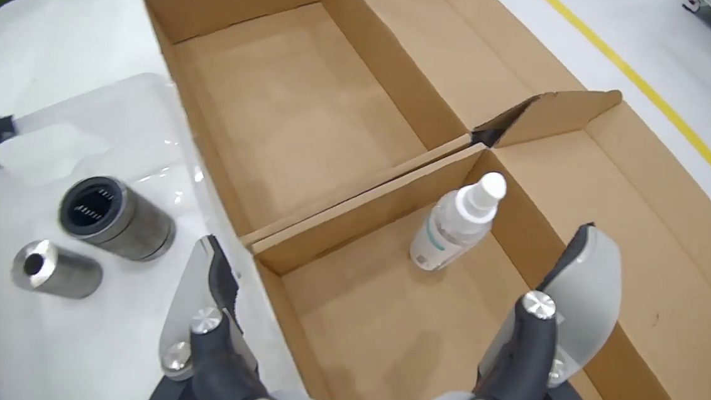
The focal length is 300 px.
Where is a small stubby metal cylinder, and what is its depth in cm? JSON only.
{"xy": [70, 277], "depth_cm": 22.6}
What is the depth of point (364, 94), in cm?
35.5
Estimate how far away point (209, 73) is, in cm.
34.7
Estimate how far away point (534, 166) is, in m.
0.273
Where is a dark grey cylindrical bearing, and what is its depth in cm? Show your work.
Pixel: (137, 231)
Endpoints: (105, 249), (130, 188)
Apparent span = √((130 − 105)² + (249 − 188)²) = 66 px
True span ≈ 5.1 cm
Distance from the camera = focal length × true span ÷ apparent span = 300 × 5.1 ÷ 66 = 23.2 cm
